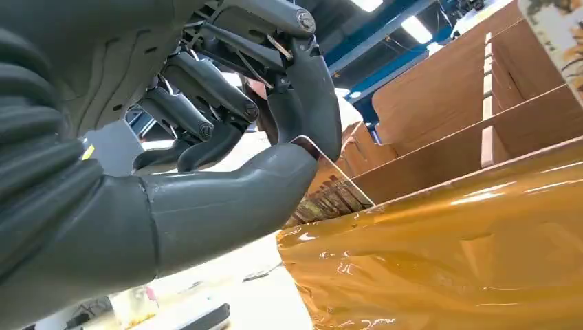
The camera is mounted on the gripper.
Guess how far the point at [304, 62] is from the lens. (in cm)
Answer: about 12.2 cm
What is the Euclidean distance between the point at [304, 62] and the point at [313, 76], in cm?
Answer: about 0.6 cm
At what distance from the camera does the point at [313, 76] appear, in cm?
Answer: about 12.2 cm
